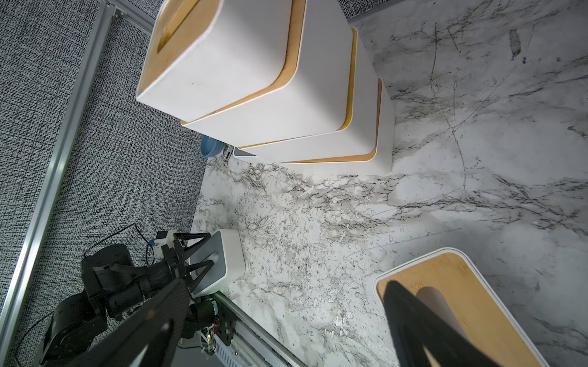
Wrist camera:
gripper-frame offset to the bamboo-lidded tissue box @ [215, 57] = Left 53 mm, then up 94 mm, then forward 105 mm
